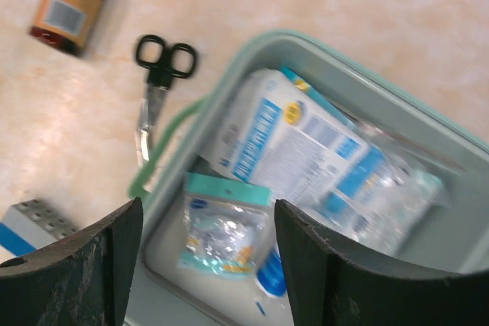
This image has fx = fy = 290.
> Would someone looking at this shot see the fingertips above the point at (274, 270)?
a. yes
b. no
a
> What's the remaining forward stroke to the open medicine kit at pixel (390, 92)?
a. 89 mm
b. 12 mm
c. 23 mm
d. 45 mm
a
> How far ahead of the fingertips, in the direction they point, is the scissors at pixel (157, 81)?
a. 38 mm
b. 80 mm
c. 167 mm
c
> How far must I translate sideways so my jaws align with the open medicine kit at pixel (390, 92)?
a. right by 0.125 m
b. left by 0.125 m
a
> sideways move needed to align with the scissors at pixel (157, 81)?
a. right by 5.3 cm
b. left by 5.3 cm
b
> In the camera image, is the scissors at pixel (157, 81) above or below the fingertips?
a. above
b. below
a
